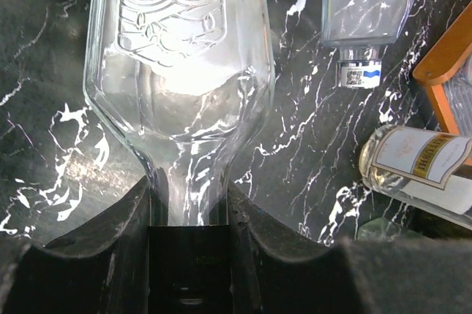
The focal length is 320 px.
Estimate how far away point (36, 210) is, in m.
0.252
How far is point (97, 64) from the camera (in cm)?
10.4
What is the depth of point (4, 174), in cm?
23.7
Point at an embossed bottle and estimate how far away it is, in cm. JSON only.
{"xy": [182, 73], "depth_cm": 10.1}
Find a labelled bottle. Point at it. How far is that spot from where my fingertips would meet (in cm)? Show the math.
Where the fingertips would meet: pixel (189, 179), depth ~ 14.9 cm
Labelled bottle: pixel (434, 175), depth ~ 30.9 cm
Ahead = object depth - fingertip depth = 30.9 - 14.9 = 16.0 cm
Right of the fingertips ~ 24.0 cm
Down from the fingertips ~ 1.6 cm
Total distance = sqrt(ahead**2 + right**2 + down**2) = sqrt(16.0**2 + 24.0**2 + 1.6**2) = 28.9 cm
